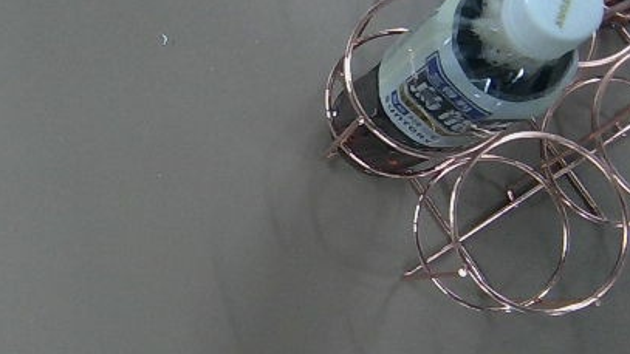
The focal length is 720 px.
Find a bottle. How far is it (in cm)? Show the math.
Pixel: (491, 59)
Endpoints: (428, 19), (522, 120)
Apparent size = √((522 - 428)² + (120 - 19)²) = 138 px
Physical size ≈ 5.6 cm
Depth = focal length · physical size / apparent size = 720 · 5.6 / 138 = 29.2 cm
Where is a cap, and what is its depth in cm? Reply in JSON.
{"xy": [553, 8], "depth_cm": 25.0}
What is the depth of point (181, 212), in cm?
45.1
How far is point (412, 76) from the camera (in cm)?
31.4
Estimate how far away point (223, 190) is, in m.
0.454
